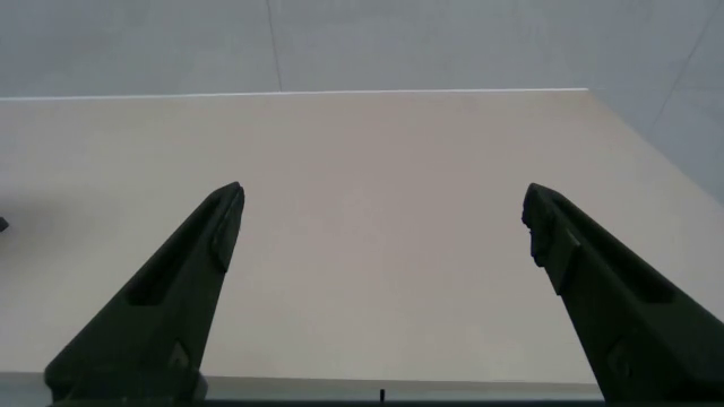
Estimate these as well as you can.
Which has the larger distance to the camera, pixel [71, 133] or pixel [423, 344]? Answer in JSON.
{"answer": "pixel [71, 133]"}
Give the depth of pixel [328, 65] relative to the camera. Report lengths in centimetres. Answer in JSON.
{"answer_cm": 71.3}
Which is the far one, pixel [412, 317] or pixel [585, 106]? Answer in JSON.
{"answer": "pixel [585, 106]"}
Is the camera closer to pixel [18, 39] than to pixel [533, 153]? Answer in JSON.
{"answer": false}
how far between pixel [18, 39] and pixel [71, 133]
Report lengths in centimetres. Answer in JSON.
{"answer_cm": 27.1}
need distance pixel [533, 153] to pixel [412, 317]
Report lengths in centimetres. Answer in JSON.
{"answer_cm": 32.4}
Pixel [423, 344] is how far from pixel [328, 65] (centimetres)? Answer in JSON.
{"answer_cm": 56.0}
